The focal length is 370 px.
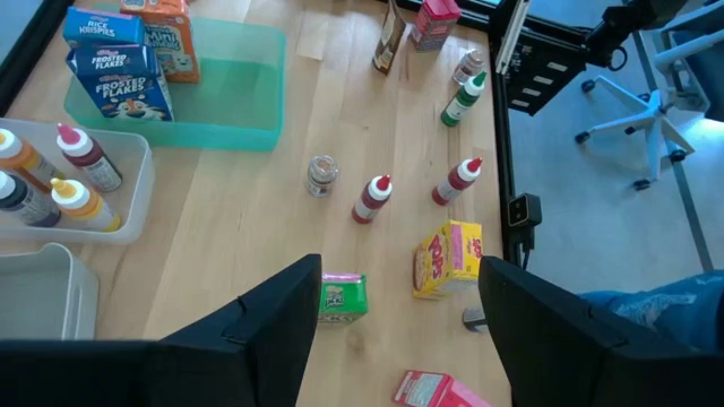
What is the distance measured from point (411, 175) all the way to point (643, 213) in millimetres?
1823

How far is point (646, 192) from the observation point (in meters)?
1.894

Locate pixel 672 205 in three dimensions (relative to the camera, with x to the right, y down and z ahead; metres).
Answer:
(1.616, -0.011, 1.906)

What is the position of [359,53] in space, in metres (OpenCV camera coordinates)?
(-0.011, -0.277, 0.659)

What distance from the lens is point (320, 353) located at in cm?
45.3

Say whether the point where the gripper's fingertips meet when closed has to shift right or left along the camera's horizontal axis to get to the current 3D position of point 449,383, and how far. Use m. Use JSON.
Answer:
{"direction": "right", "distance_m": 0.073}

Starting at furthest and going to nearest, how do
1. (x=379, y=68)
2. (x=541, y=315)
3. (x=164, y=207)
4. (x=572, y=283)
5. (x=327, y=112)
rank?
(x=572, y=283)
(x=379, y=68)
(x=327, y=112)
(x=164, y=207)
(x=541, y=315)

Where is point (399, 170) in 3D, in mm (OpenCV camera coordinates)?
(55, -59, 585)

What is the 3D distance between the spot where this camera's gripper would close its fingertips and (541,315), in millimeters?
44

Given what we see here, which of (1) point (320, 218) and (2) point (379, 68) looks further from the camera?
(2) point (379, 68)

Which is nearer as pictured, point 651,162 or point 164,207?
point 164,207

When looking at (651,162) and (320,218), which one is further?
(651,162)

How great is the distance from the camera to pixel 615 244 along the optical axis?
5.608ft

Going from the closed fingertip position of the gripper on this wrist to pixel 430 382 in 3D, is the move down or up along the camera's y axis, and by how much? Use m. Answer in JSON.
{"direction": "down", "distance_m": 0.163}

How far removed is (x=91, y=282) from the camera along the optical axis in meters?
0.397

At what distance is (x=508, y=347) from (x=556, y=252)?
172.7cm

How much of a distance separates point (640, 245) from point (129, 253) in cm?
207.8

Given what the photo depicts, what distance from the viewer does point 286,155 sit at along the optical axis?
1.789ft

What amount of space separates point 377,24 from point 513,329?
0.722 meters

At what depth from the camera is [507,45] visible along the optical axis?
0.713 meters

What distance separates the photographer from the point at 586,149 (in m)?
1.903

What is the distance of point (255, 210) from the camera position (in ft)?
1.644

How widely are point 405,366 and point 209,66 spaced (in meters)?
0.530

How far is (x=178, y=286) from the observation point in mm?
442

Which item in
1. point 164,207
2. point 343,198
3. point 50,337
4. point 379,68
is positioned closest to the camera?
point 50,337

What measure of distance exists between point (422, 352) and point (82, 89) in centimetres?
53.5

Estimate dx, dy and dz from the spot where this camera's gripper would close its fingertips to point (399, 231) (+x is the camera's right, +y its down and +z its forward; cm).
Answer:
(4.1, 1.6, 43.5)
